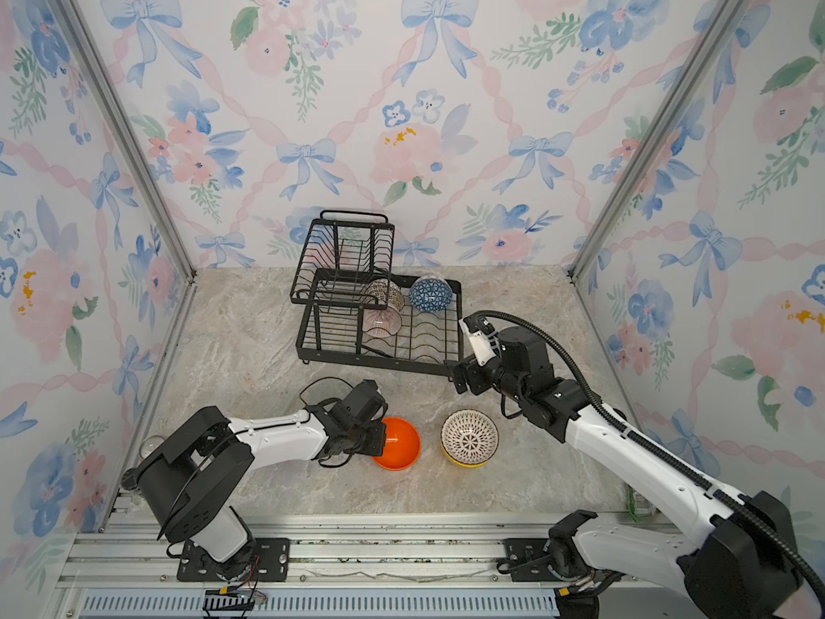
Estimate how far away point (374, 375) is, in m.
1.003
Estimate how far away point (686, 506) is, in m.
0.435
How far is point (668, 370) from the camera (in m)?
0.905
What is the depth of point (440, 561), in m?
0.764
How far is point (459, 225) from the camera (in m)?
1.151
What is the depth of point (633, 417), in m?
0.996
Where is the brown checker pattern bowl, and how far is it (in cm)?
(395, 297), 111.2 cm
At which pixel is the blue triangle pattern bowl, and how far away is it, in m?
(428, 294), 1.133 m
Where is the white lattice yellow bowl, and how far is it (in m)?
(468, 437), 0.868 m
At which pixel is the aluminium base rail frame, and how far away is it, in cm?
(454, 568), 75.0 cm
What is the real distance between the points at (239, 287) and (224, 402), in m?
0.372
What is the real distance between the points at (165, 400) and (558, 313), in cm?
105.5
